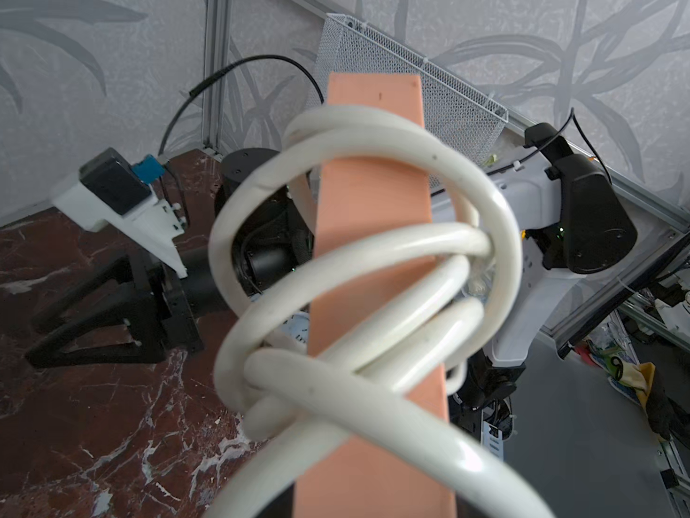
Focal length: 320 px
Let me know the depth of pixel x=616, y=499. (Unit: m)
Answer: 0.519 meters
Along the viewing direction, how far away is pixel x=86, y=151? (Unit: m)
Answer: 0.618 meters
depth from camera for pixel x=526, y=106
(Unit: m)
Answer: 0.568 meters
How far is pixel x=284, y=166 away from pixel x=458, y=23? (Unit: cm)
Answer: 63.7 centimeters
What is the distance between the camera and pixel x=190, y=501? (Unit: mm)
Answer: 367 millimeters
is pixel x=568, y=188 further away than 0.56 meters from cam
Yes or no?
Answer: no
